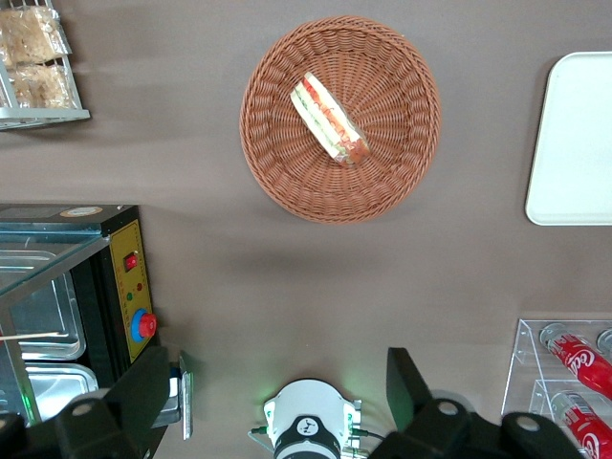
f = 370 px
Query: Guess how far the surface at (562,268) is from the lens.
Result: roughly 25.9 inches
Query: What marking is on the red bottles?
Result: The red bottles have white cursive lettering on them.
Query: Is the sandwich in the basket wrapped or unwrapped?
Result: It is wrapped in clear packaging.
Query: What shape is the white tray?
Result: Rectangular with rounded corners
